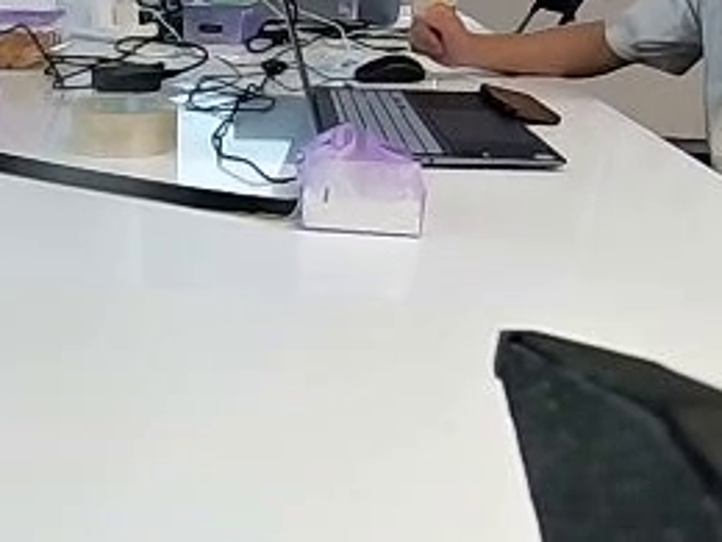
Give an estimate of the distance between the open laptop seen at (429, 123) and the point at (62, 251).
about 47.9 cm
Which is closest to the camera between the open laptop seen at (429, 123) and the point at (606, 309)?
the point at (606, 309)
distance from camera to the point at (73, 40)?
about 126.1 cm
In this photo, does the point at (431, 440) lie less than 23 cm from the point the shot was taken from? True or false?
false
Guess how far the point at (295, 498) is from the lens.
about 36.4 cm
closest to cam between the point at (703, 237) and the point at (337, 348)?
the point at (337, 348)
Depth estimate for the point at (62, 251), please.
about 58.4 cm
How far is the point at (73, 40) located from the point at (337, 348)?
about 97.2 cm
